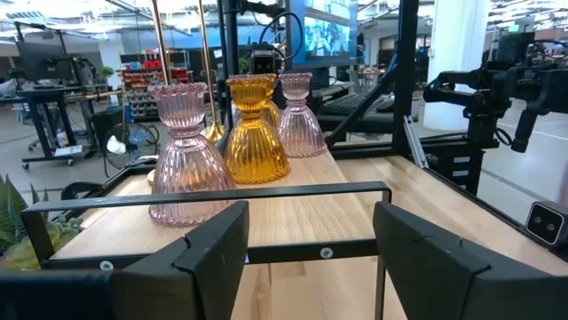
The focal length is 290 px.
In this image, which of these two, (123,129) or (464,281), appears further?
(123,129)

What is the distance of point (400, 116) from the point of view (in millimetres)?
733

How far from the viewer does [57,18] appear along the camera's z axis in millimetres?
3384

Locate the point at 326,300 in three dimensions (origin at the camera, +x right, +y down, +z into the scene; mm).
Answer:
(41, 143, 297)

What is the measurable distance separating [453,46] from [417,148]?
115.22 inches

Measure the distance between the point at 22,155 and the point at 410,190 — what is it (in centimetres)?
414.8

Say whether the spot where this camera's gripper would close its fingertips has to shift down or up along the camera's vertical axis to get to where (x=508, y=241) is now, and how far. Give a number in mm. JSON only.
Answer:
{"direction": "down", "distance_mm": 89}

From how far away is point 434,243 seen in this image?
2.81 inches

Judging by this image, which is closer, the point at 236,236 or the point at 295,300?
the point at 236,236

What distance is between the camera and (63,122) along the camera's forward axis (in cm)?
325.5

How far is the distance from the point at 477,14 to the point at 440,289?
3546 millimetres

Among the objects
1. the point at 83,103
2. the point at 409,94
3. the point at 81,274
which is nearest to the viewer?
the point at 81,274

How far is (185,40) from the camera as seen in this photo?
134.23 inches

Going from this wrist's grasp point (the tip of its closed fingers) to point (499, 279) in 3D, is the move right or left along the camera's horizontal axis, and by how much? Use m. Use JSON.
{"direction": "right", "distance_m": 0.030}

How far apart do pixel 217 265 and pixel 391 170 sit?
0.58 meters

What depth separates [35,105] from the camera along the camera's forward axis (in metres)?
3.08

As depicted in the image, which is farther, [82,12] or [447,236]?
[82,12]

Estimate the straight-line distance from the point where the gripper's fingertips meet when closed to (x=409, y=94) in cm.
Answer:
70.3

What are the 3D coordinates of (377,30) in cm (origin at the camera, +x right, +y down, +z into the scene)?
(97.5, -141.2, 305.9)

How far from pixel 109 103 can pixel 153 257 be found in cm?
417.3

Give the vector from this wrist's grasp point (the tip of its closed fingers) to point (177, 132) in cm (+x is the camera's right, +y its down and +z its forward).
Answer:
(-10.6, -4.5, 14.4)

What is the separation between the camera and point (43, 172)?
2.74 metres

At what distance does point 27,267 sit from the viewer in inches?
14.10

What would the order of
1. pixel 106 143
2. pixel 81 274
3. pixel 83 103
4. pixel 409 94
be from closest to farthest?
1. pixel 81 274
2. pixel 409 94
3. pixel 106 143
4. pixel 83 103

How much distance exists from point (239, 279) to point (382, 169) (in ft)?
1.85

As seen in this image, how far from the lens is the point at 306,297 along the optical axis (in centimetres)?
30.3

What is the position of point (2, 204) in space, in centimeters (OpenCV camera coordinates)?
(-41.9, 6.2, 42.0)
